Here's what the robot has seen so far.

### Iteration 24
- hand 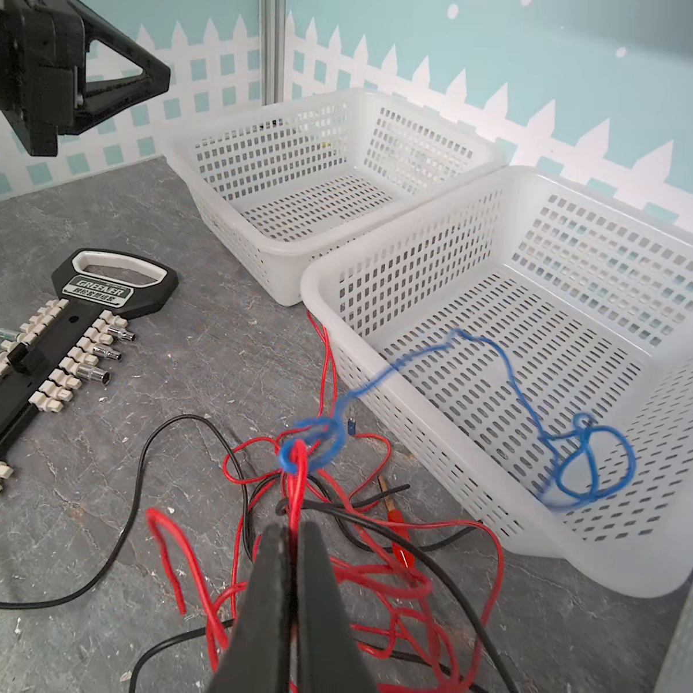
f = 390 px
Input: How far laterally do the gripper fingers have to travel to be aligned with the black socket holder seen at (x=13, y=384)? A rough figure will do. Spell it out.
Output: Left twenty-four centimetres.

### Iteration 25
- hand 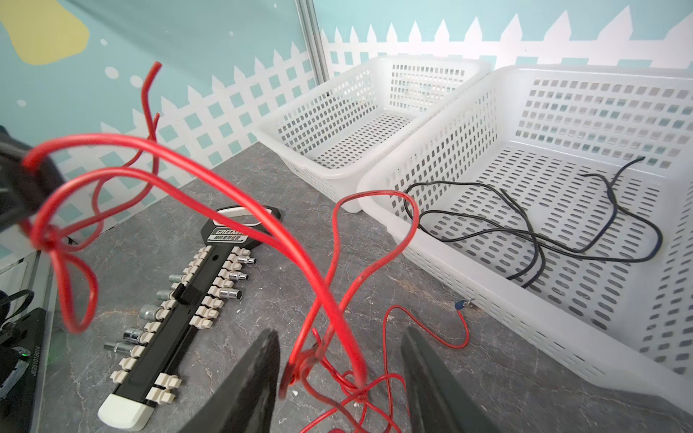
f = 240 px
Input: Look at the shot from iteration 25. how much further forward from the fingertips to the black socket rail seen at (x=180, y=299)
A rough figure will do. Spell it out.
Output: Sixteen centimetres.

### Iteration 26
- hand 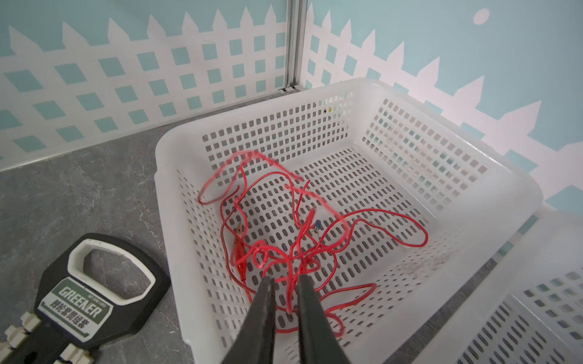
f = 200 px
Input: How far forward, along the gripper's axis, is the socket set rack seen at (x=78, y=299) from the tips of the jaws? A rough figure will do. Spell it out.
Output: Seven centimetres.
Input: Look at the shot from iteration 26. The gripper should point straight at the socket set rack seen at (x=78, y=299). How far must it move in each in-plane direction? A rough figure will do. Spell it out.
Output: Left twenty-one centimetres / down eleven centimetres.
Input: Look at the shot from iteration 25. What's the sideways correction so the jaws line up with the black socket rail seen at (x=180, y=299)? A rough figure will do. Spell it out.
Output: Left twenty centimetres.
